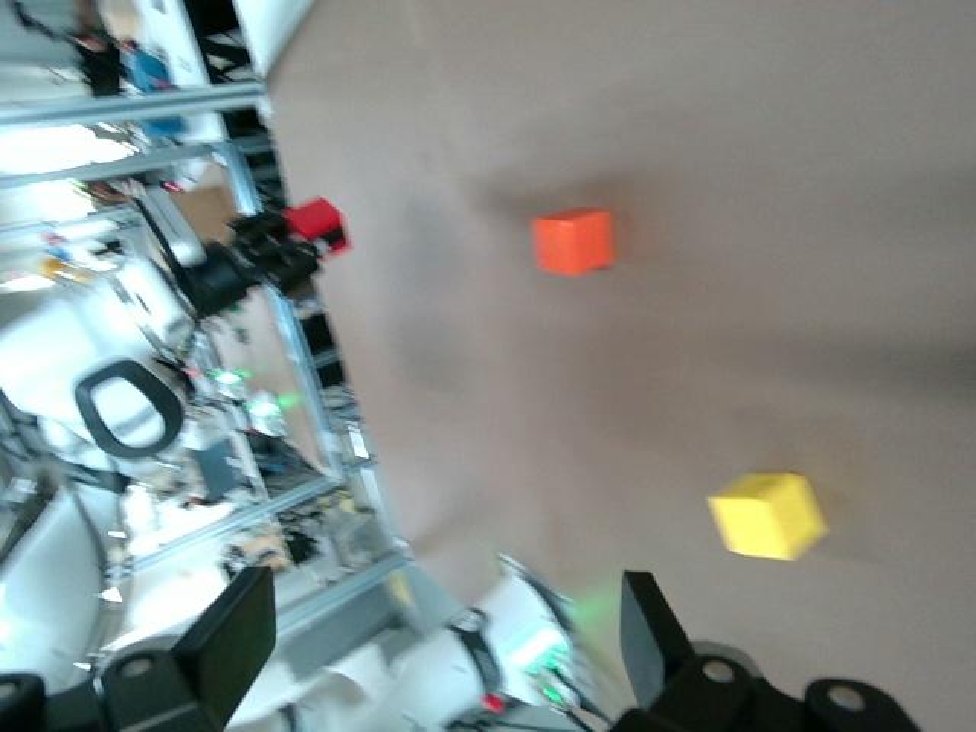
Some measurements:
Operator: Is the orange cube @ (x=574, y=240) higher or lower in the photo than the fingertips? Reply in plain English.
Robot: In the photo, the orange cube @ (x=574, y=240) appears higher than the fingertips.
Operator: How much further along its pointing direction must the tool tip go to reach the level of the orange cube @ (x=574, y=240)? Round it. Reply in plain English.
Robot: Ignoring sideways offset, the orange cube @ (x=574, y=240) is ahead of the fingertips along the tool axis by 0.36m.
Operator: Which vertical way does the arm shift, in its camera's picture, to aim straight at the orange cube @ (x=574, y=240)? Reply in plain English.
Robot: Going by the hand-eye camera, the hand must shift toward the orange cube @ (x=574, y=240) up.
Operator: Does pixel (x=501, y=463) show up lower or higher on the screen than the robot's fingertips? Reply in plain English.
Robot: In the image, pixel (x=501, y=463) appears higher than the robot's fingertips.
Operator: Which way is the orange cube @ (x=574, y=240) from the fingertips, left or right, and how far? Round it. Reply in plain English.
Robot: The arm's lateral step to align the jaws with the orange cube @ (x=574, y=240) is 0.09m to the right.
